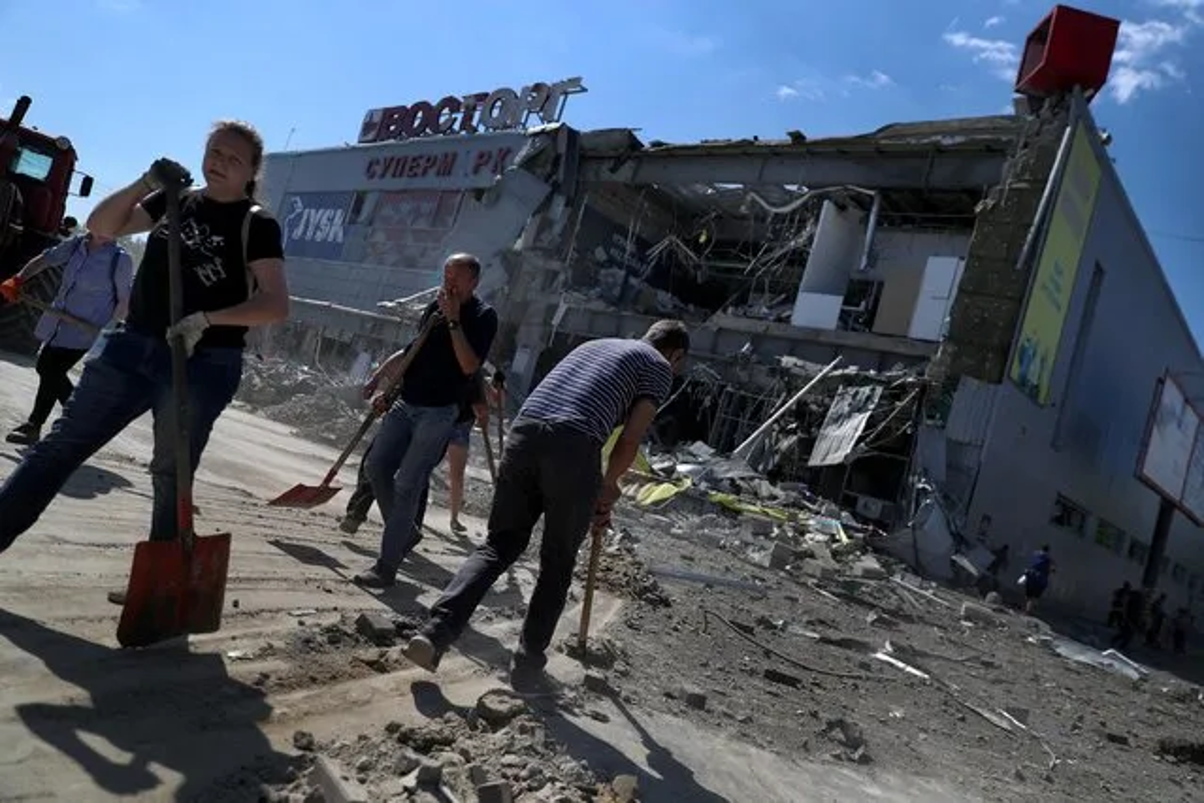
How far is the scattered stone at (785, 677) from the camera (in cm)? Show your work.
Opposite edges: (763, 671), (801, 685)
Real size ≈ 24.6 cm
Apparent size = sqrt((801 - 763)^2 + (685 - 671)^2) = 40 px
Focal length ≈ 810 px
Depth = focal length * real size / apparent size = 810 * 24.6 / 40 = 498.1 cm
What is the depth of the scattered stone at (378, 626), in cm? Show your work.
Opposite edges: (355, 628), (396, 628)
Real size ≈ 16.9 cm
Apparent size = 396 - 355 = 41 px
Depth = focal length * real size / apparent size = 810 * 16.9 / 41 = 333.9 cm
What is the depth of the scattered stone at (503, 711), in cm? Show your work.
Opposite edges: (479, 719), (517, 694)
Real size ≈ 15.6 cm
Apparent size = sqrt((517 - 479)^2 + (719 - 694)^2) = 45 px
Depth = focal length * real size / apparent size = 810 * 15.6 / 45 = 280.8 cm
